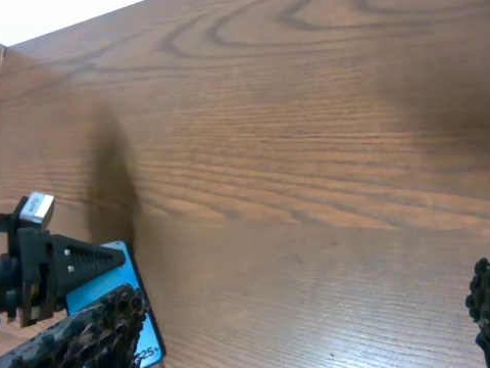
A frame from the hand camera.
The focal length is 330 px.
Check whether the phone lies right of the TCP. (Y/N) N
How far past the fingertips, in the pointing direction, is the phone? 234 millimetres
